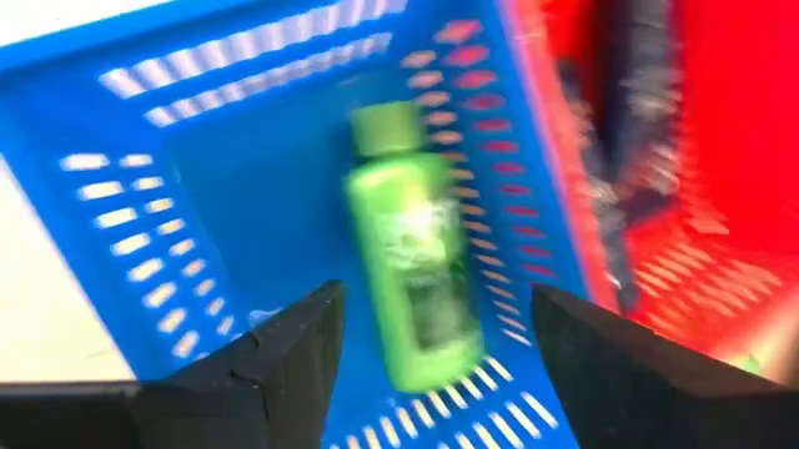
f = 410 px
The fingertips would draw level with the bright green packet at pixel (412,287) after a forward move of 2 cm.
